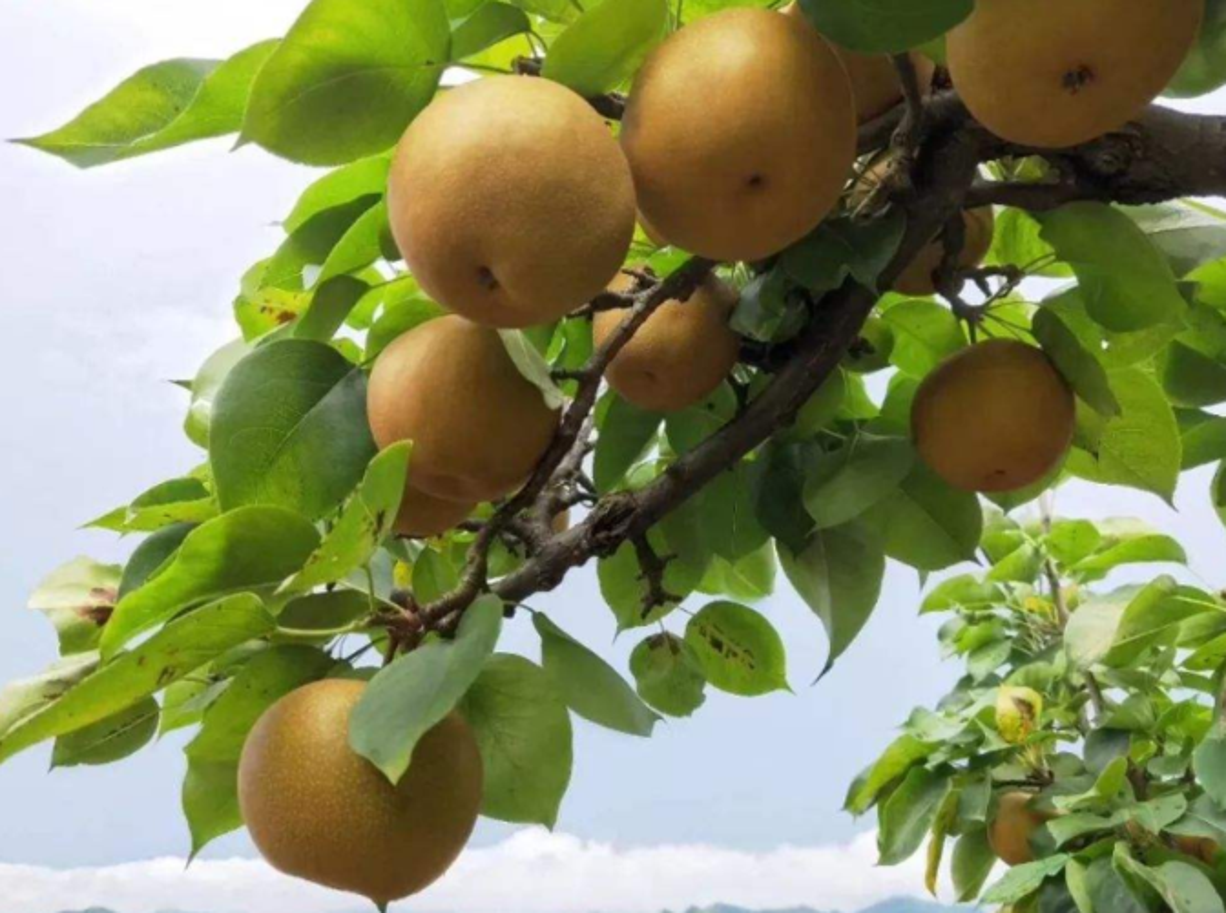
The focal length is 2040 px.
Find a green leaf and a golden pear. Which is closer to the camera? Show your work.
Green leaf: at (159, 110), depth ≈ 81.1 cm
Golden pear: at (739, 134), depth ≈ 69.5 cm
Comparison: 69.5 < 81.1
Closer: golden pear
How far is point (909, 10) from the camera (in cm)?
68.6
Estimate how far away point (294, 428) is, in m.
0.822
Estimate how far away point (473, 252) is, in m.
0.701
